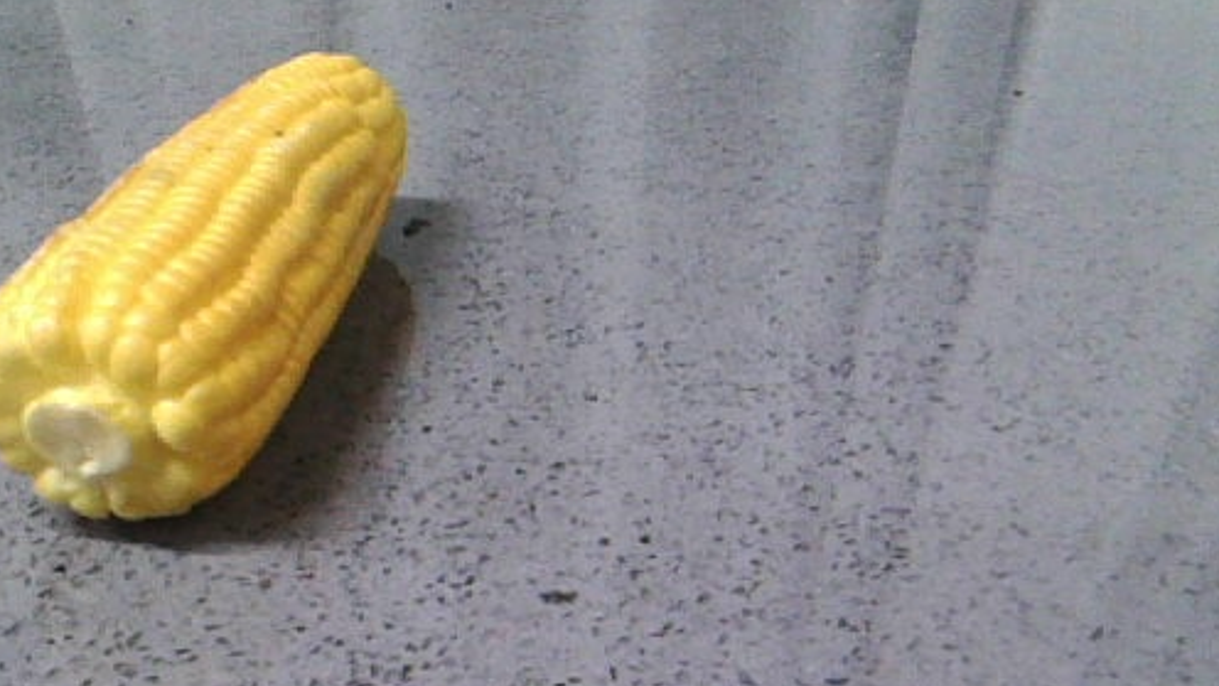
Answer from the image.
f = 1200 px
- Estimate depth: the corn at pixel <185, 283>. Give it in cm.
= 19.9
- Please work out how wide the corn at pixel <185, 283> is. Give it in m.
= 0.050
